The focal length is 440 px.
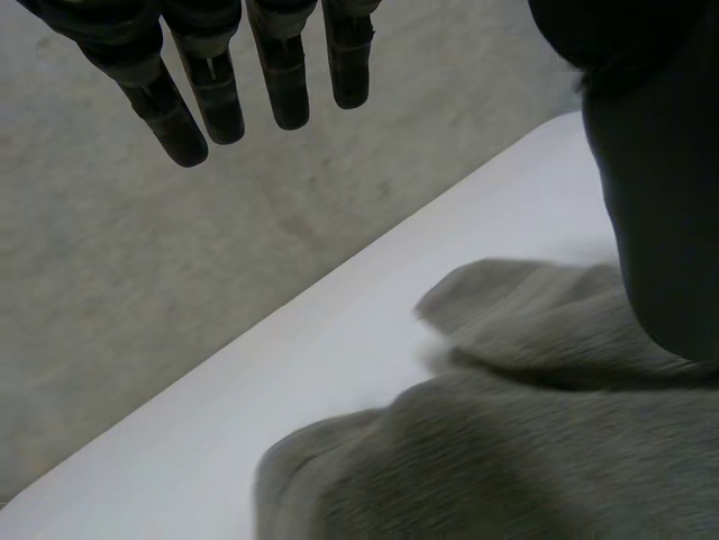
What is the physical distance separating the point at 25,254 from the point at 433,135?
27.20 inches

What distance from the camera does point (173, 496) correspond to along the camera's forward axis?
1.392ft

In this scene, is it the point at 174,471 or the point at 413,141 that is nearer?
the point at 174,471

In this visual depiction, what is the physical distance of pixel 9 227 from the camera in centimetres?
58.6

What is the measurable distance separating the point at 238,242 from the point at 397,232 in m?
0.28

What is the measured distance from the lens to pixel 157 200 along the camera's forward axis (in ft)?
2.16

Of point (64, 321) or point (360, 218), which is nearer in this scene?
point (64, 321)

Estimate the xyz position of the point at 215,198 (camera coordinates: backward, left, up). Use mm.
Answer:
(-693, 229, 118)

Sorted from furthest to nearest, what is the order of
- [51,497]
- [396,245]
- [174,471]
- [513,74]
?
[513,74] → [396,245] → [51,497] → [174,471]

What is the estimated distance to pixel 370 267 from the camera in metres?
0.72

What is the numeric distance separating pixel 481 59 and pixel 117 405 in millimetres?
901

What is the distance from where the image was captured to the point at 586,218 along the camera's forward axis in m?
0.52

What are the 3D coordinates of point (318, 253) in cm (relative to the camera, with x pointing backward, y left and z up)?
(-77.9, 7.4, 3.5)

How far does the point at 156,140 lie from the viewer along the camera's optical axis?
647 millimetres

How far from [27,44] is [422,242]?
602 mm

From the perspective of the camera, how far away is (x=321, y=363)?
51.3cm

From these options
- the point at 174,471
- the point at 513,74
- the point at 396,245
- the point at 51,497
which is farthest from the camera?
the point at 513,74

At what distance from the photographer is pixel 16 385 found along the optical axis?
61.2cm

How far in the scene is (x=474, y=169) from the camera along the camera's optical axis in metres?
0.90

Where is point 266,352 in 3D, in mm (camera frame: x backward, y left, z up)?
(-621, 132, -111)

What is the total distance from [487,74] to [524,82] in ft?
0.33

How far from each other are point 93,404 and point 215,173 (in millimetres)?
394

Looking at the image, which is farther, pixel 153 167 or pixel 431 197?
pixel 431 197
